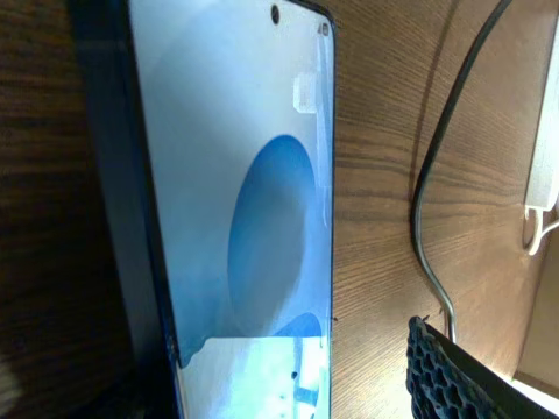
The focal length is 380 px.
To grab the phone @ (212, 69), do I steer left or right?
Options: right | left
left
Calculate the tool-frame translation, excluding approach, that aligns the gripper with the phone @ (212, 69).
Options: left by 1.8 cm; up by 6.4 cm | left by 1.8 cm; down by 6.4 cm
left by 1.8 cm; up by 6.4 cm
